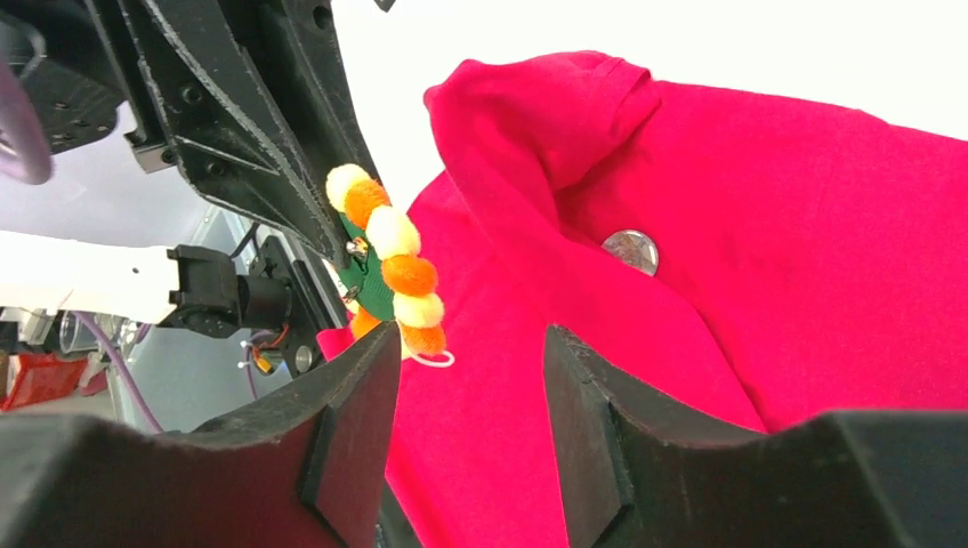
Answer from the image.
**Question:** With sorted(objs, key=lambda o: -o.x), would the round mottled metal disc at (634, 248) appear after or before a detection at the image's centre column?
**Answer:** before

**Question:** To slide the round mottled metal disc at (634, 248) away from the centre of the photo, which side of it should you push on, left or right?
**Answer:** left

